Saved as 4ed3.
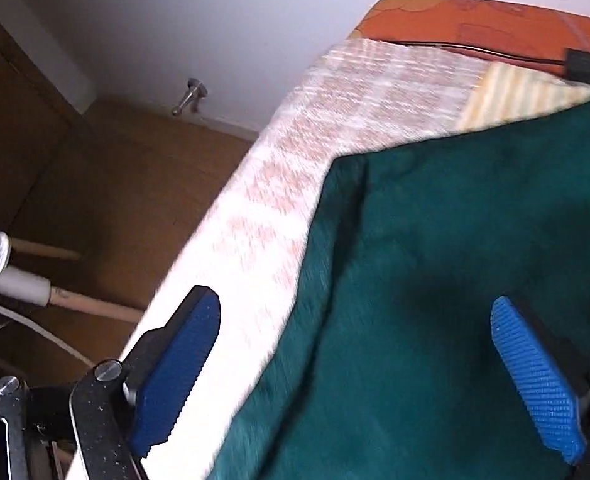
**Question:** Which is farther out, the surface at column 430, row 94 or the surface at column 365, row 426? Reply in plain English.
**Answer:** When the surface at column 430, row 94 and the surface at column 365, row 426 are compared by camera distance, the farther is the surface at column 430, row 94.

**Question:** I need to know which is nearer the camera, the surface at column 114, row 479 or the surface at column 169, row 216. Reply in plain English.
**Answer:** The surface at column 114, row 479 and the surface at column 169, row 216 differ in depth, and the closer of them is the surface at column 114, row 479.

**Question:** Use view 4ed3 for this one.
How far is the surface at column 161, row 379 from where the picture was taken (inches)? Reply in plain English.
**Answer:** The camera sees the surface at column 161, row 379 at a depth of 3.2 inches.

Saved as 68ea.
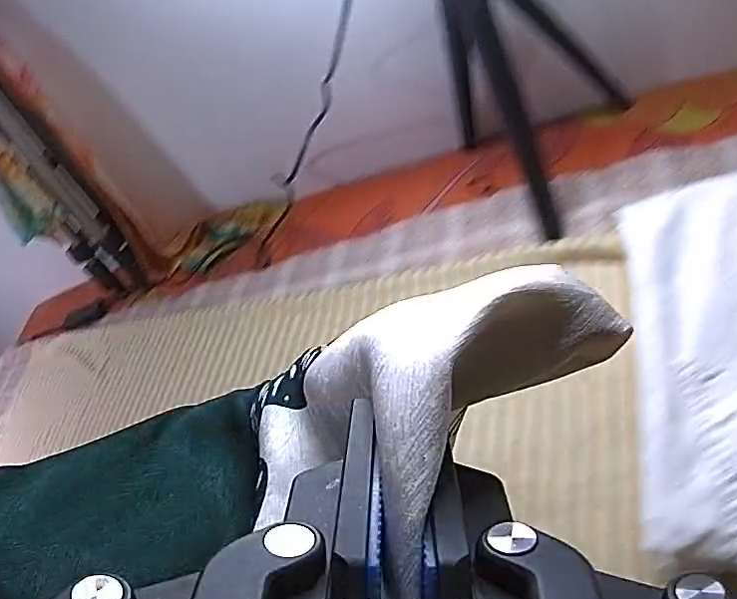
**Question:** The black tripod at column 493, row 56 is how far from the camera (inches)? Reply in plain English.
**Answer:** Seen from the camera, the black tripod at column 493, row 56 lies at a depth of 12.2 inches.

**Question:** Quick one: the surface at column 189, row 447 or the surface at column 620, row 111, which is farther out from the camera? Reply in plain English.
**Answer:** In terms of distance to the camera, between the surface at column 620, row 111 and the surface at column 189, row 447 the larger belongs to the surface at column 620, row 111.

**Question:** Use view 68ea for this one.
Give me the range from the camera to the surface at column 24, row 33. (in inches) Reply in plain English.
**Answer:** Looking through the camera, the surface at column 24, row 33 is about 16.5 inches away.

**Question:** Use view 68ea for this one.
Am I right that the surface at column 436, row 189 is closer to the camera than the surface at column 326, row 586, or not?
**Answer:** nope

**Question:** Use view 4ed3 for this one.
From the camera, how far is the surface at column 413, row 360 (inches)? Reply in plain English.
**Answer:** The scene depth at the surface at column 413, row 360 is 5.9 inches.

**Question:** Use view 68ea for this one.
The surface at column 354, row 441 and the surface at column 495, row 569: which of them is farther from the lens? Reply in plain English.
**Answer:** Checking the surface at column 354, row 441 against the surface at column 495, row 569, the farther from the camera turns out to be the surface at column 354, row 441.

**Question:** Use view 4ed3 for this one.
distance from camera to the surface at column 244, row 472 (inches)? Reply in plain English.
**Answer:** The surface at column 244, row 472 sits 5.8 inches from the camera.

